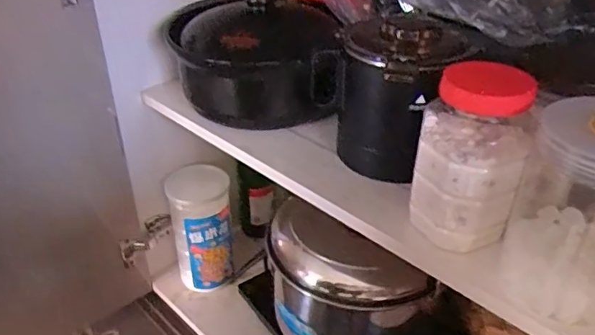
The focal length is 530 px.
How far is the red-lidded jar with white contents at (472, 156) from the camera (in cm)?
45.3
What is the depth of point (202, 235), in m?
0.85
